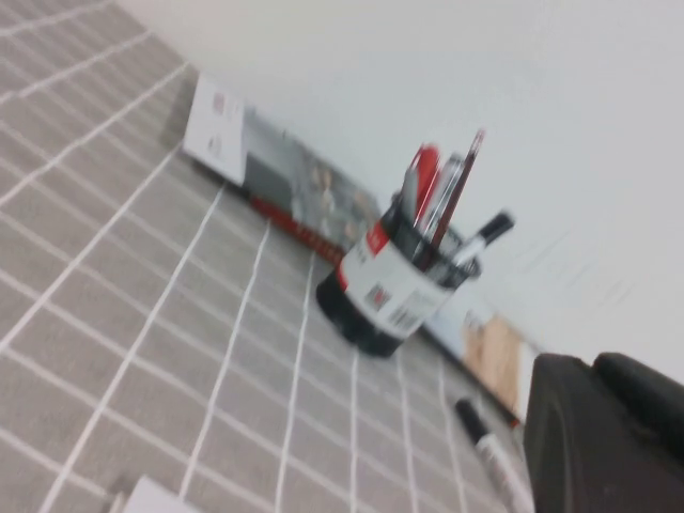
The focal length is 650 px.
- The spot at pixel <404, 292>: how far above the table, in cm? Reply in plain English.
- Relative to the table, the height of the spot at pixel <404, 292> is 5.9 centimetres.
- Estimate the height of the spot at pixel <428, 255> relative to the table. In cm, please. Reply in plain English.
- Measured up from the table, the spot at pixel <428, 255> is at 9.2 centimetres.
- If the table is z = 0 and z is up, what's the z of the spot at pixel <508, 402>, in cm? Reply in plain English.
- The spot at pixel <508, 402> is 1.6 centimetres above the table.
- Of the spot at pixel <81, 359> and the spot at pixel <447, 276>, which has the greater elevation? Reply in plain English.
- Of the spot at pixel <81, 359> and the spot at pixel <447, 276>, the spot at pixel <447, 276> is higher.
